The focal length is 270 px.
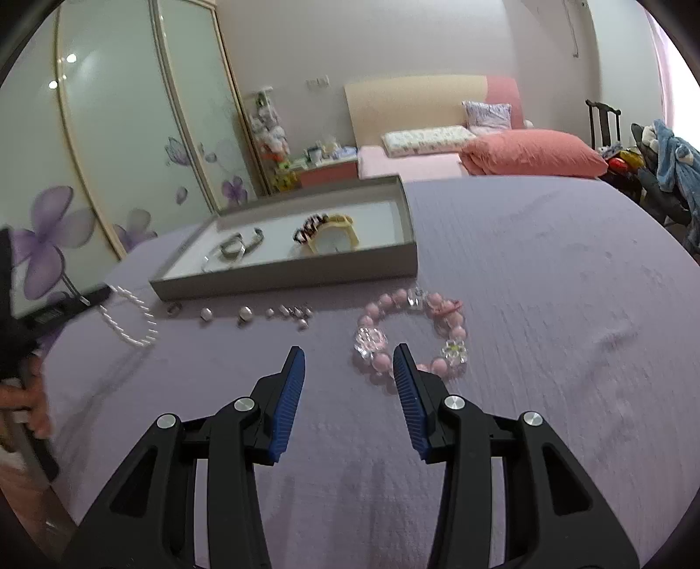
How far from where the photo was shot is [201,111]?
1.328 metres

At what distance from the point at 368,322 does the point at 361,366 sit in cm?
3.6

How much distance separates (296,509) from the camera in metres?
0.106

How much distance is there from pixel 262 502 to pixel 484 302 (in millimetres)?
209

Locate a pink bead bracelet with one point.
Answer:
(411, 335)

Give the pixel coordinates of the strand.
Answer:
(131, 320)

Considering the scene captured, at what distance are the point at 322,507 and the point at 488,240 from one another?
27.5 centimetres

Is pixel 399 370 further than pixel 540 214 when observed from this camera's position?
No

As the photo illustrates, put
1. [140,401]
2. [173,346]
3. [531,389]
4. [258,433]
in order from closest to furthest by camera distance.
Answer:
[258,433], [531,389], [140,401], [173,346]

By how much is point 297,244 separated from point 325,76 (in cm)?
211.4

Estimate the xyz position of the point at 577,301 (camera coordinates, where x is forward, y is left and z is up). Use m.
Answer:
(0.167, -0.193, -0.014)

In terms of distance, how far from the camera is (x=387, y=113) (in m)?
1.811

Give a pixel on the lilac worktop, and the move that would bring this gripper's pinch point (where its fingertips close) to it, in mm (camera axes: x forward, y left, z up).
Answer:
(547, 307), offset (45, -158, 18)

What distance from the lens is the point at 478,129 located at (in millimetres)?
1643

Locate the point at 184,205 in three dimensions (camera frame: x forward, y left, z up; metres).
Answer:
(1.264, 0.925, 0.439)

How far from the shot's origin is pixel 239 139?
184.4 cm

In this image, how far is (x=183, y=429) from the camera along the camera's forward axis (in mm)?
64

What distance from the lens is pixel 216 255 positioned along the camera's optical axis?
36.4 cm

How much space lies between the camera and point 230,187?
172.0 cm

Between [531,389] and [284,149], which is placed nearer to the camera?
[531,389]

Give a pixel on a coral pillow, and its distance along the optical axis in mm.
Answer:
(534, 153), 862 mm
